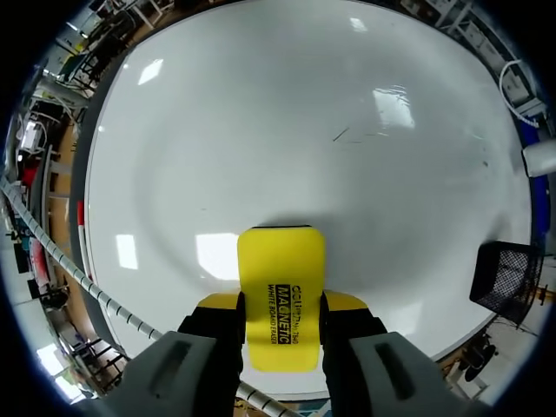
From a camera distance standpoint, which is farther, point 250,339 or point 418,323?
point 418,323

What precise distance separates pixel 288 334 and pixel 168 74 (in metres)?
0.287

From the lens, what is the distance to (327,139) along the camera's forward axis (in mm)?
130

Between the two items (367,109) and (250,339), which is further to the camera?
(367,109)

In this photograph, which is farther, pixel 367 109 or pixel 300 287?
pixel 367 109

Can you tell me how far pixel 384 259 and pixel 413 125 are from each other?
0.126 meters

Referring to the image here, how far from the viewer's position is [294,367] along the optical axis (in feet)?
0.283

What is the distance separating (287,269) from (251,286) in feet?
0.071

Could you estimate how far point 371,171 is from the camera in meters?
0.127

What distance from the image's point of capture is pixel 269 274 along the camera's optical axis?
0.091m

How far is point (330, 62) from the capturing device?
0.131 meters

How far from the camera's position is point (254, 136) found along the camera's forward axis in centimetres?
13.4

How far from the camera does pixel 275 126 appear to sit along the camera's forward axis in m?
0.133

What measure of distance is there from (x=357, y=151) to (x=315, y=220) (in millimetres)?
63

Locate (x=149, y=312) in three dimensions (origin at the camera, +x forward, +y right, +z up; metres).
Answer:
(0.138, -0.144, -0.108)

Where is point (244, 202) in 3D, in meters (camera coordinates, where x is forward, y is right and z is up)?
(0.133, -0.028, 0.007)

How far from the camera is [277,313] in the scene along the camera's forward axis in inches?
3.50

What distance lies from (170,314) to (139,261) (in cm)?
6.3

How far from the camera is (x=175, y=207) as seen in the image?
0.450 feet

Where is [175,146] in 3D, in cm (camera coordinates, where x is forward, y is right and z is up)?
(13.9, -9.7, 6.1)

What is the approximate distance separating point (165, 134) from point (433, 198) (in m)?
0.259
